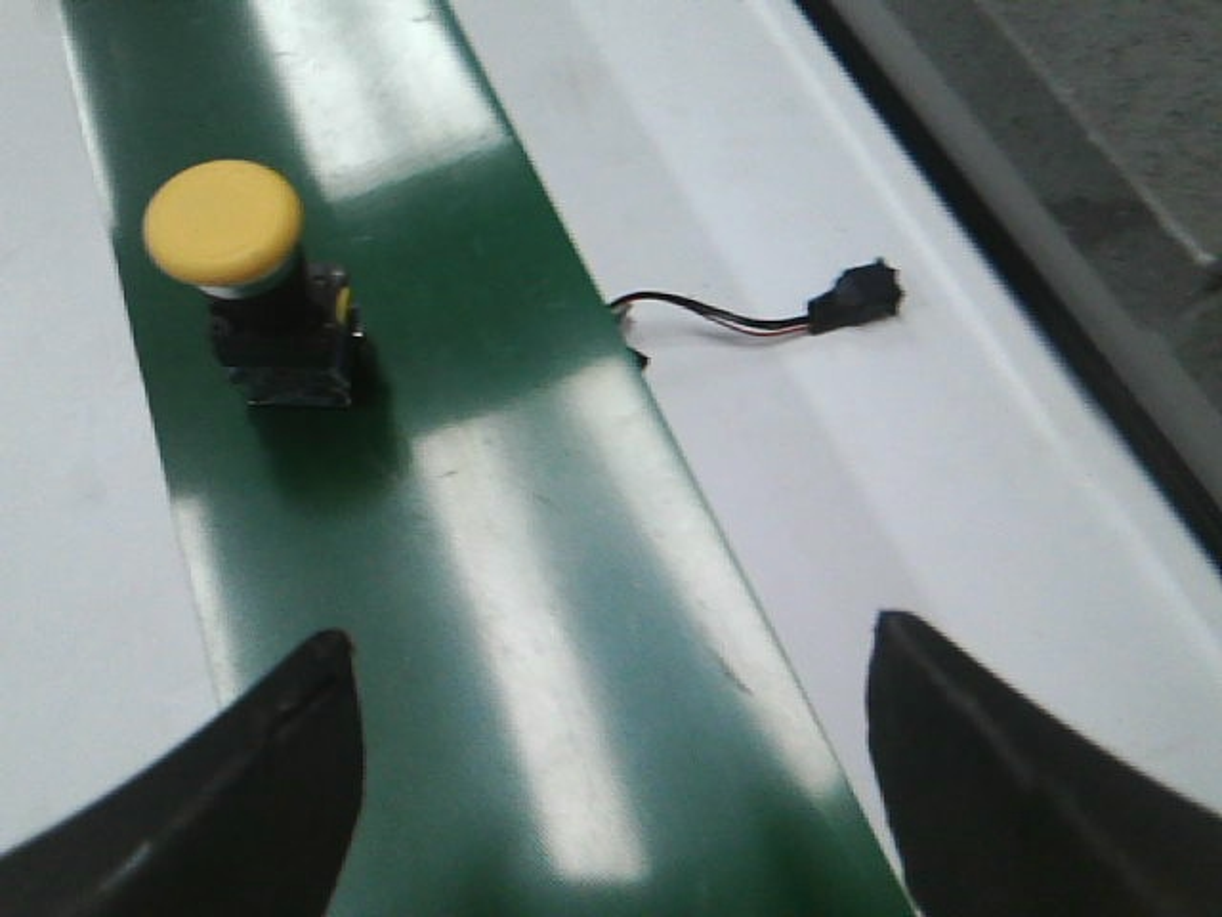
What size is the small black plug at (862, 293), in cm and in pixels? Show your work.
Physical span: about 3.8 cm
Edge pixels: (808, 308), (897, 284)
Apparent span = sqrt((897 - 808)^2 + (308 - 284)^2) = 92 px
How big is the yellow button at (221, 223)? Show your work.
Physical span: about 3.4 cm
Edge pixels: (144, 223), (302, 223)
Apparent span = 302 - 144 = 158 px
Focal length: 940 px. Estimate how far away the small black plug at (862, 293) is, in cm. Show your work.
Depth = focal length * physical span / apparent span = 940 * 3.8 / 92 = 38.8 cm
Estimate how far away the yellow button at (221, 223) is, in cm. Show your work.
Depth = focal length * physical span / apparent span = 940 * 3.4 / 158 = 20.2 cm
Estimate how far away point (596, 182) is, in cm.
42.1
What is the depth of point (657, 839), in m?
0.236
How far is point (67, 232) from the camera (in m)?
0.413
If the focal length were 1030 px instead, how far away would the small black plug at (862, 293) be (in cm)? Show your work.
Depth = focal length * physical span / apparent span = 1030 * 3.8 / 92 = 42.5 cm
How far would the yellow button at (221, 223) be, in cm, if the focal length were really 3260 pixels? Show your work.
Depth = focal length * physical span / apparent span = 3260 * 3.4 / 158 = 70.2 cm
